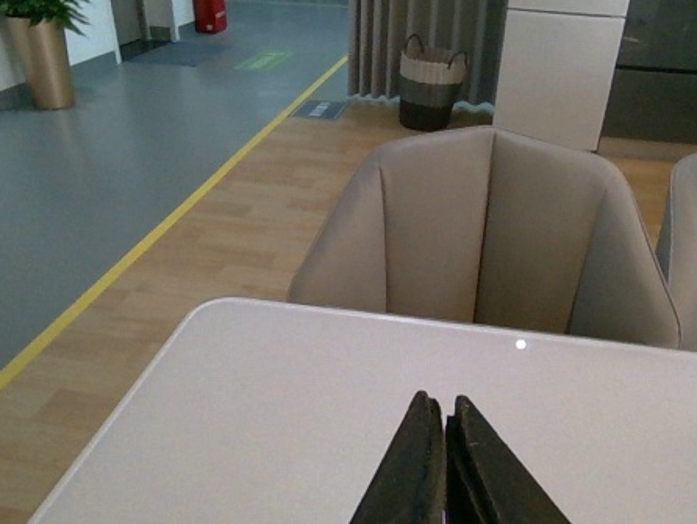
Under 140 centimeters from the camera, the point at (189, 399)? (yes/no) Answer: yes
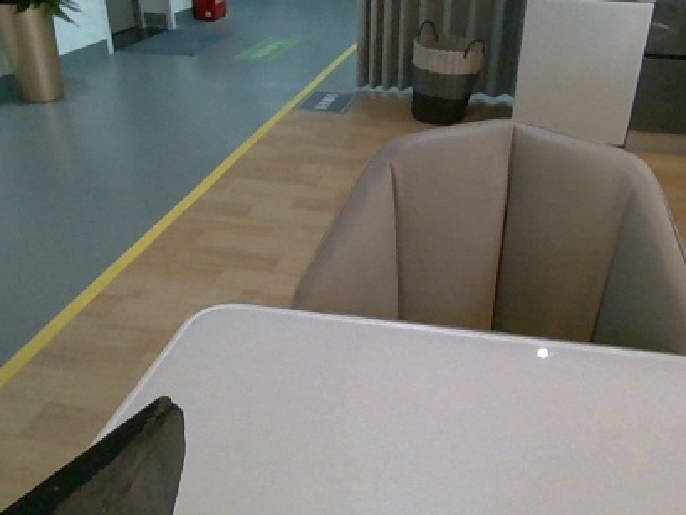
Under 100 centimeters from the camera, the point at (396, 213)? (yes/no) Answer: yes
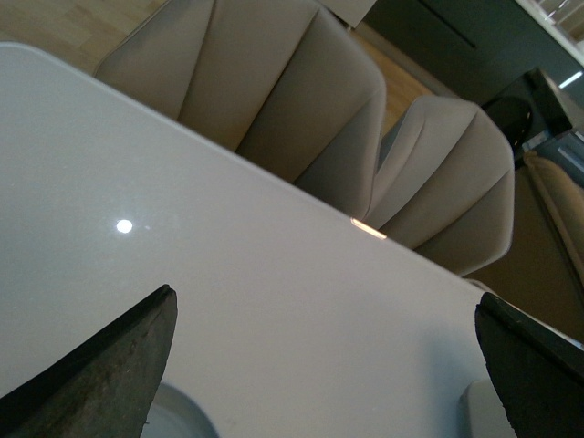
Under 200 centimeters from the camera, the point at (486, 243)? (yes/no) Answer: yes
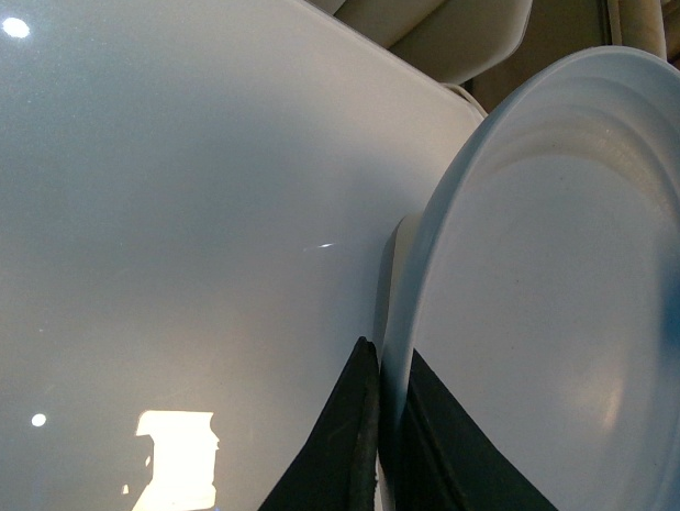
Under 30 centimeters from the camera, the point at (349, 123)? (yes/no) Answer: no
